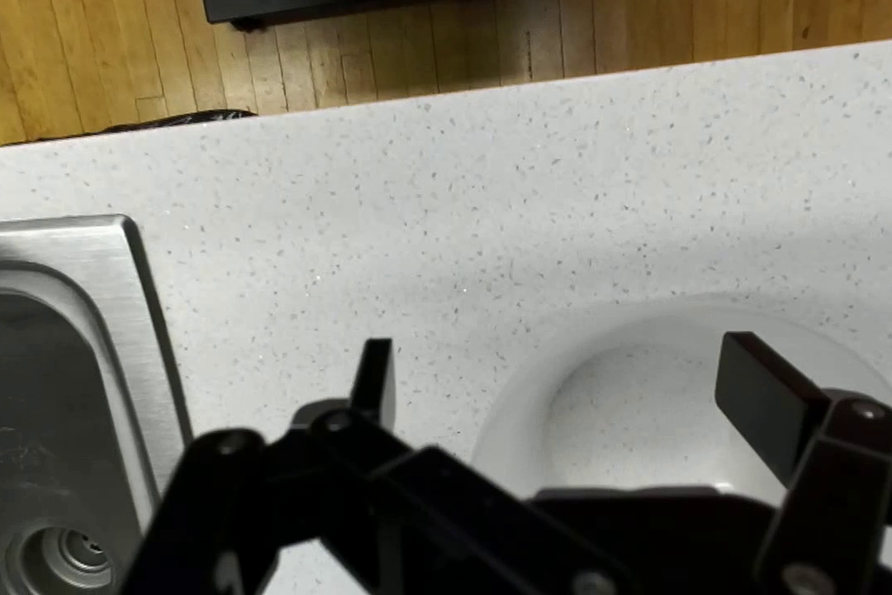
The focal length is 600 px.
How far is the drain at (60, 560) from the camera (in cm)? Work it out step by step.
Real size ≈ 6.6 cm
Edges: (6, 560), (110, 560)
Size in the image = 110 − 6 = 104 px
Depth = focal length × real size ÷ size in the image = 600 × 6.6 ÷ 104 = 38.1 cm
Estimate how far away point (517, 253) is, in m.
0.328
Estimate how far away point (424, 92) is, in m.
1.147
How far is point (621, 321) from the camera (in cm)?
33.3
